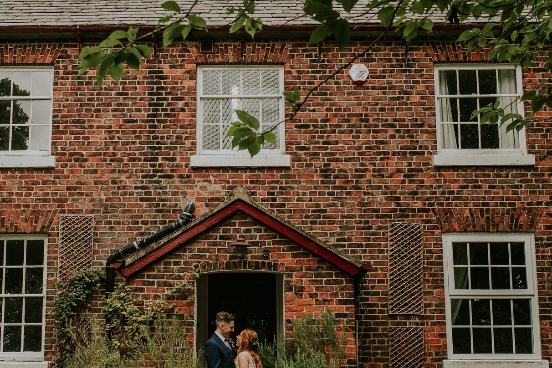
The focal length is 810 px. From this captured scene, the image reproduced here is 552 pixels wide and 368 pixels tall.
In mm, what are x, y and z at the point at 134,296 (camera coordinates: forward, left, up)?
(11676, 2049, -1613)

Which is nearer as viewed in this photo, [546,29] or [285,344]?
[546,29]

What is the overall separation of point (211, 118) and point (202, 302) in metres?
3.09

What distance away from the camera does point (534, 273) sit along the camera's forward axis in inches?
513

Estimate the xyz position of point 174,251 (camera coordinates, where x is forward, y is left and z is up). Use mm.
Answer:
(11752, 1475, -970)

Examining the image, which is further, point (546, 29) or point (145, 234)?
point (145, 234)

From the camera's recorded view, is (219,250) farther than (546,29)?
Yes

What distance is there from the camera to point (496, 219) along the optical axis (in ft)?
43.0

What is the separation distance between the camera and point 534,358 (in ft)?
42.0

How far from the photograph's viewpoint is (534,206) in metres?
13.2

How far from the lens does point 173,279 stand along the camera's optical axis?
1169 centimetres

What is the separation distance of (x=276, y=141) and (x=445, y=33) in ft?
10.9

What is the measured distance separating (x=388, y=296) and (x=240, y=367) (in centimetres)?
318

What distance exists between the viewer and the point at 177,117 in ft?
43.1

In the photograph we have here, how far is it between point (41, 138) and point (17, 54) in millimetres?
1447

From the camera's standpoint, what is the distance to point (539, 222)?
13.1m

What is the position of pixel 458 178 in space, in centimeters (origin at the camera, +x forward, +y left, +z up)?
(1321, -293, 10)

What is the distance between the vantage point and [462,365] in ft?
41.4

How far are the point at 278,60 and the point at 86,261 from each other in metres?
4.48

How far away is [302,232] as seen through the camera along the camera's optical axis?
12.0 meters

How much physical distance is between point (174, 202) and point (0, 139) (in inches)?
122
